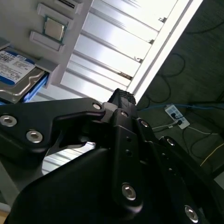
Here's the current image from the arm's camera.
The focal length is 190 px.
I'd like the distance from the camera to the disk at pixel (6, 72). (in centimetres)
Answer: about 27.1 cm
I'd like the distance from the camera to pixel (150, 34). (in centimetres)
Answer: about 32.9 cm
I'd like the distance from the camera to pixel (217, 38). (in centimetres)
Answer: about 108.6 cm
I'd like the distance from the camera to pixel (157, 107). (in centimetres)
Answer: about 135.8 cm
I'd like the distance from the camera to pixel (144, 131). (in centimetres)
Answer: about 11.8 cm
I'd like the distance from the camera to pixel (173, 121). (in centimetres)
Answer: about 141.1 cm
